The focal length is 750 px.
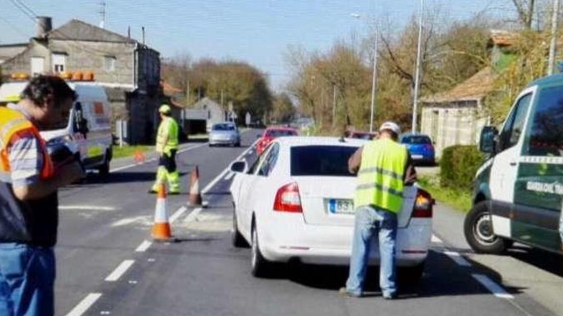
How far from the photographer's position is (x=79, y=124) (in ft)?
66.9

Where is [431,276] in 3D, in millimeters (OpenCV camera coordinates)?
(1738, 1378, 8761)

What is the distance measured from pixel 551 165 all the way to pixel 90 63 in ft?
188

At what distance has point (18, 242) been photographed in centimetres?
393

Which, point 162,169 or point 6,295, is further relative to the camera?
point 162,169

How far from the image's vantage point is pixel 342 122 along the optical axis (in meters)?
60.7

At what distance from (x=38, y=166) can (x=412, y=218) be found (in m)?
4.64

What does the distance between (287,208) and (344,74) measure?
57272 mm

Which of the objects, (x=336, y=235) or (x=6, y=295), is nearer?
(x=6, y=295)

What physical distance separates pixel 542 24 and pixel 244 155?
18957 mm

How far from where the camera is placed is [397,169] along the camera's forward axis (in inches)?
286

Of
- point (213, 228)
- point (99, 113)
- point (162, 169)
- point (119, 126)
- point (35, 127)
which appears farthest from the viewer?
point (119, 126)

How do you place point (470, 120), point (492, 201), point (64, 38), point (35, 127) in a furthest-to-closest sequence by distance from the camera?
point (64, 38)
point (470, 120)
point (492, 201)
point (35, 127)

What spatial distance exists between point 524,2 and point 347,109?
122ft

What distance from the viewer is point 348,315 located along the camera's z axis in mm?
6755

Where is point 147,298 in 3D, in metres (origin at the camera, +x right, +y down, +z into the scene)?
(-1.27, 1.33, 7.10)

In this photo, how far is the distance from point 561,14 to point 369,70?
139ft

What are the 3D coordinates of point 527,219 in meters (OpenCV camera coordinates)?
(2.94, 0.74, 9.01)

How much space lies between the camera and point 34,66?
61596mm

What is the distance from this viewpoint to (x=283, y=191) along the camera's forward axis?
7604 mm

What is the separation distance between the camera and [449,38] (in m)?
46.9

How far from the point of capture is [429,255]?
10.3 metres

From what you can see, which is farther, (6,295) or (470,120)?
(470,120)
